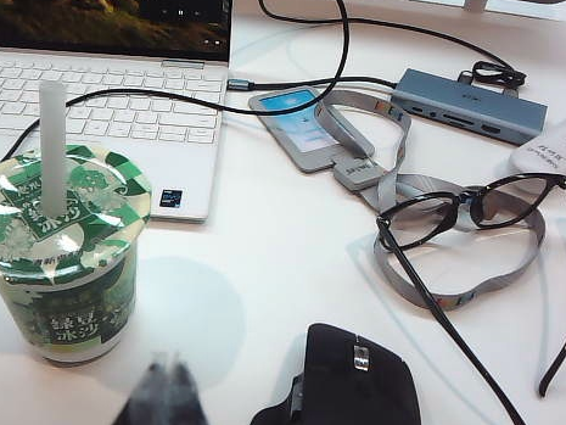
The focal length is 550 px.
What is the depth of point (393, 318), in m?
0.32
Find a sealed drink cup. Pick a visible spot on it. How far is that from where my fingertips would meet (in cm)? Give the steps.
Where the fingertips would meet: at (163, 370), depth ~ 9.6 cm
Sealed drink cup: at (57, 255), depth ~ 23.6 cm
Forward = object depth - fingertip depth = 23.6 - 9.6 = 14.0 cm
Right of the fingertips ~ -5.8 cm
Down from the fingertips ~ 0.5 cm
Distance = sqrt(forward**2 + right**2 + down**2) = sqrt(14.0**2 + (-5.8)**2 + 0.5**2) = 15.2 cm
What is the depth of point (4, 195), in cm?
26.4
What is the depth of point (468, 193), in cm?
35.4
